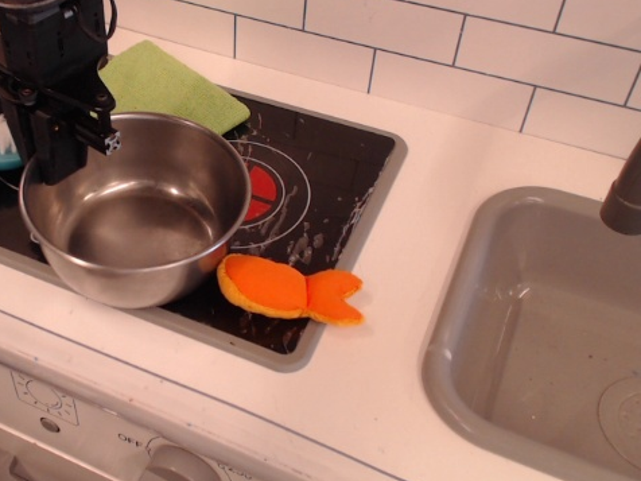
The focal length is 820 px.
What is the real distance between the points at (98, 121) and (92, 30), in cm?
5.0
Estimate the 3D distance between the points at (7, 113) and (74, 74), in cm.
5.1
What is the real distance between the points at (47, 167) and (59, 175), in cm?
0.8
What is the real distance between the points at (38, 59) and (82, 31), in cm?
2.9
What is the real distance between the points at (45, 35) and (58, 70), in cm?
2.2
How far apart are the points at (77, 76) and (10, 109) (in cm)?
4.7
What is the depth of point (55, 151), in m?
0.423
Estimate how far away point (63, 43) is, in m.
0.402
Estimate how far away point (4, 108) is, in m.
0.434
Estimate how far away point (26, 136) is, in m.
0.442
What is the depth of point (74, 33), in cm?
40.5
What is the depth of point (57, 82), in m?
0.404
